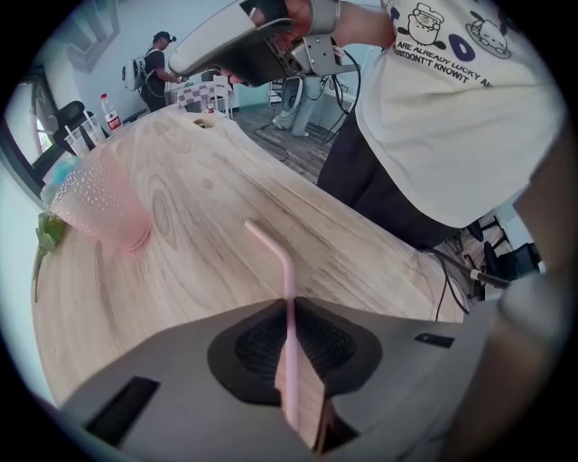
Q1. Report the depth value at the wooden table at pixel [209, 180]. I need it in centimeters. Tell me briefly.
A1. From the viewpoint of this photo, the wooden table at pixel [209, 180] is 16.9 cm away.

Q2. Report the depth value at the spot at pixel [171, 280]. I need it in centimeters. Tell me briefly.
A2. From the viewpoint of this photo, the spot at pixel [171, 280] is 9.8 cm away.

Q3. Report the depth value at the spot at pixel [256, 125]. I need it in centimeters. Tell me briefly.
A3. From the viewpoint of this photo, the spot at pixel [256, 125] is 188.0 cm away.

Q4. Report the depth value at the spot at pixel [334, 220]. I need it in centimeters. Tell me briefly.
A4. From the viewpoint of this photo, the spot at pixel [334, 220] is 16.2 cm away.

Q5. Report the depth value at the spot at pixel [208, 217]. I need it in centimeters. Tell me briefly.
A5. From the viewpoint of this photo, the spot at pixel [208, 217] is 13.9 cm away.

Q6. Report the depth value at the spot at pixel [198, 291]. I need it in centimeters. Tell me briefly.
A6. From the viewpoint of this photo, the spot at pixel [198, 291] is 9.9 cm away.

